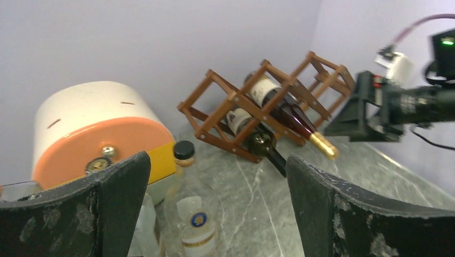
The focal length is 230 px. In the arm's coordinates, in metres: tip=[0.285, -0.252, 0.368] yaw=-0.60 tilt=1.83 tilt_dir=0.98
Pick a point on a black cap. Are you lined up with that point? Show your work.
Black cap: pixel (184, 147)
Spot straight below the gripper: below the picture
Error right in the picture ≈ -0.048 m
Error up in the picture ≈ 0.122 m
Picture right, in the arm's axes = (cos(yaw), sin(yaw)) = (cos(-0.60), sin(-0.60)) = (0.825, -0.565)
Picture up, in the arm's axes = (-sin(yaw), cos(yaw)) = (0.565, 0.825)
Move = error right · picture right + error up · picture up = -0.048 · (0.825, -0.565) + 0.122 · (0.565, 0.825) = (0.029, 0.128) m
Goal = tip + move = (0.285, -0.252) + (0.029, 0.128) = (0.314, -0.124) m
Length of the move = √(0.029² + 0.128²) = 0.131 m
Lined up (within 0.02 m)? 0.131 ≥ 0.02, so no
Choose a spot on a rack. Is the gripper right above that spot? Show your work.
Rack: pixel (237, 98)
Spot straight below the gripper: below the picture
Error right in the picture ≈ 0.028 m
Error up in the picture ≈ 0.300 m
Picture right, in the arm's axes = (cos(yaw), sin(yaw)) = (cos(-0.60), sin(-0.60)) = (0.825, -0.565)
Picture up, in the arm's axes = (-sin(yaw), cos(yaw)) = (0.565, 0.825)
Move = error right · picture right + error up · picture up = 0.028 · (0.825, -0.565) + 0.300 · (0.565, 0.825) = (0.193, 0.232) m
Goal = tip + move = (0.285, -0.252) + (0.193, 0.232) = (0.478, -0.020) m
Length of the move = √(0.193² + 0.232²) = 0.302 m
Lined up (within 0.02 m)? 0.302 ≥ 0.02, so no
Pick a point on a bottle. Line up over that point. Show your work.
Bottle: pixel (259, 143)
Spot straight below the gripper: below the picture
Error right in the picture ≈ 0.088 m
Error up in the picture ≈ 0.322 m
Picture right, in the arm's axes = (cos(yaw), sin(yaw)) = (cos(-0.60), sin(-0.60)) = (0.825, -0.565)
Picture up, in the arm's axes = (-sin(yaw), cos(yaw)) = (0.565, 0.825)
Move = error right · picture right + error up · picture up = 0.088 · (0.825, -0.565) + 0.322 · (0.565, 0.825) = (0.255, 0.216) m
Goal = tip + move = (0.285, -0.252) + (0.255, 0.216) = (0.540, -0.036) m
Length of the move = √(0.255² + 0.216²) = 0.334 m
Lined up already (within 0.02 m)? 0.334 ≥ 0.02, so no
